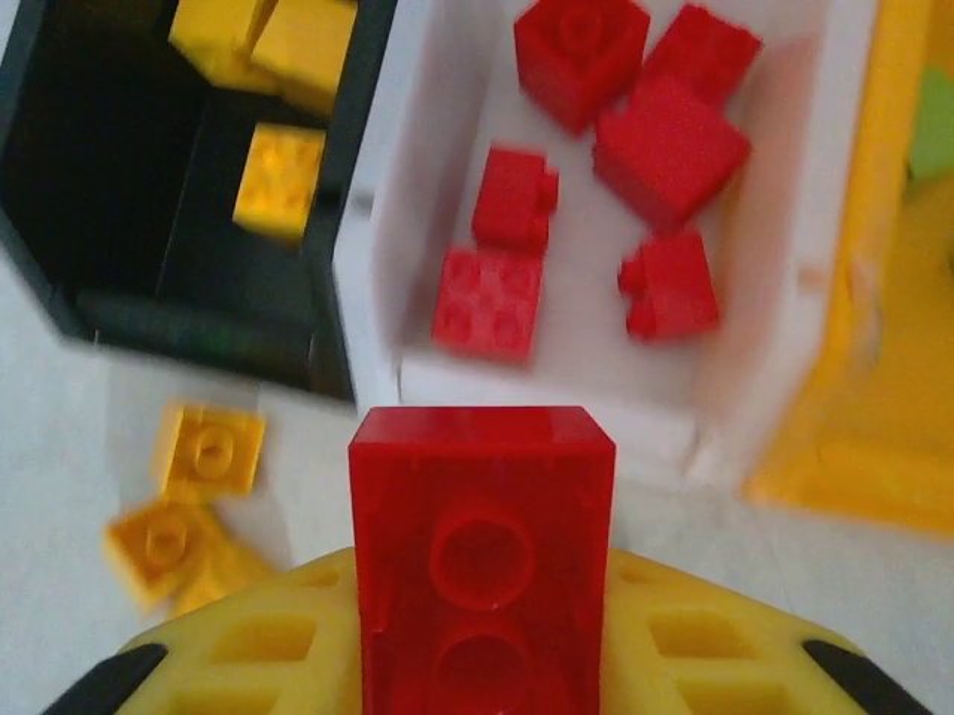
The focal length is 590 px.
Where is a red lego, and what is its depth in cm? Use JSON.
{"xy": [482, 502], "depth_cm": 6.1}
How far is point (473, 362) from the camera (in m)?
0.18
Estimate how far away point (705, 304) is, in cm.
18.1
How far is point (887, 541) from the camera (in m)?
0.20
